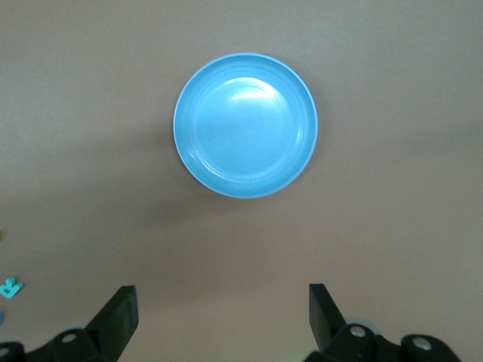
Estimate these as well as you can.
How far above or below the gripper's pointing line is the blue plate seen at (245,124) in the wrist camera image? Jog 11.2 cm up.
